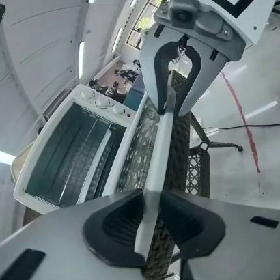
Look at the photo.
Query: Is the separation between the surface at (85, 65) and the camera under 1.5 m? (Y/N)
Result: N
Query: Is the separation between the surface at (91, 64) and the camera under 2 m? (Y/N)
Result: N
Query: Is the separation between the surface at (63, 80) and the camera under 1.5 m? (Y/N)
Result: N
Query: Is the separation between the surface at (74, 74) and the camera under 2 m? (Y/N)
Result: N
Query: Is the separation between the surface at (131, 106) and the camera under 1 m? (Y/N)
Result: N
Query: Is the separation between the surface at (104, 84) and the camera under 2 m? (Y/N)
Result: N
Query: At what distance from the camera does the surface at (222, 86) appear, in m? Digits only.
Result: 0.79
